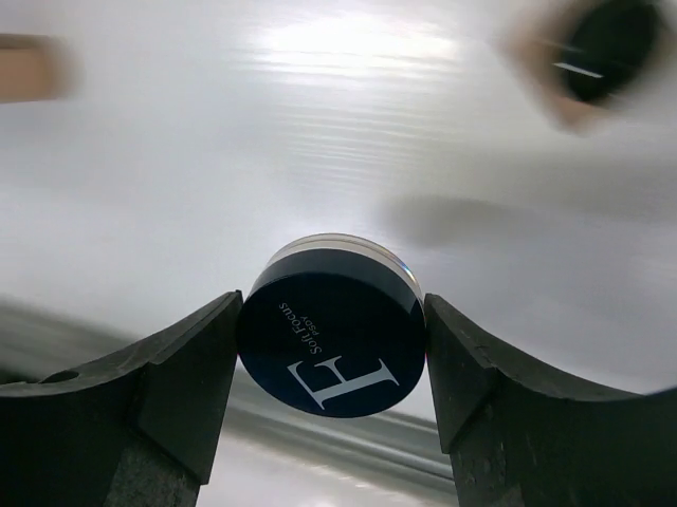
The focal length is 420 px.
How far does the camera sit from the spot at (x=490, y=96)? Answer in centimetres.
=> ~17.7 cm
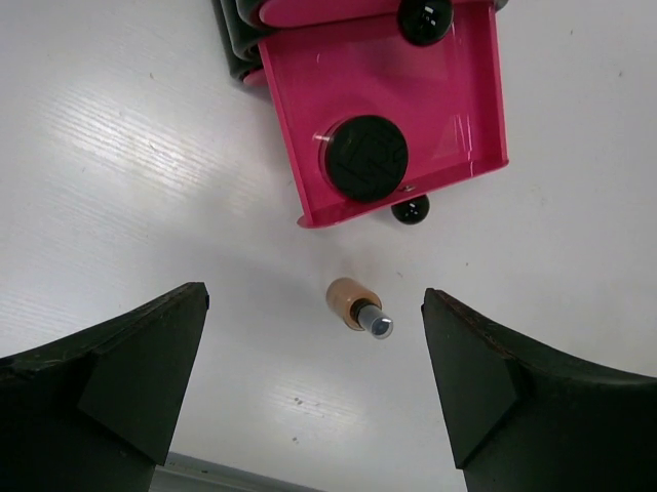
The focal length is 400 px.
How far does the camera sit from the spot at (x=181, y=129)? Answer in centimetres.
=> ~33.2 cm
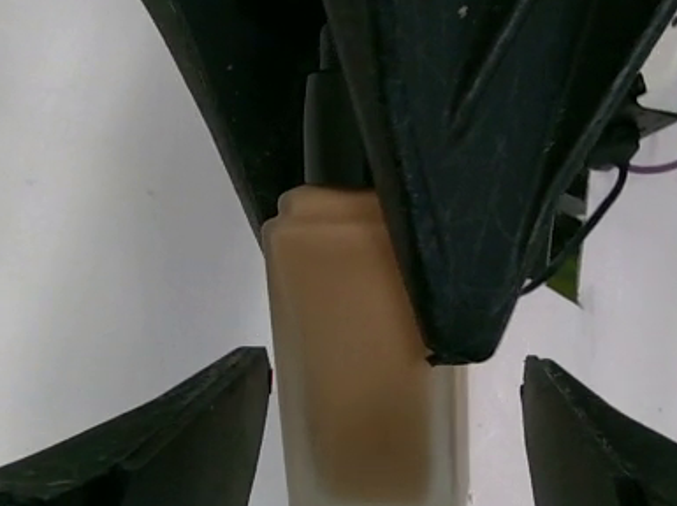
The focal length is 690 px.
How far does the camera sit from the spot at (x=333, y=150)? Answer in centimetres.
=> ~12.0 cm
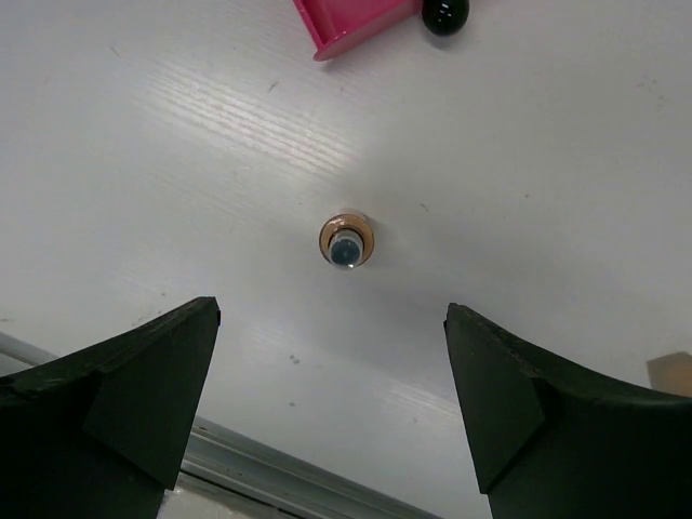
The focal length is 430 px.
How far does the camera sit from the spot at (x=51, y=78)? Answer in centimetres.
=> ~30.9 cm
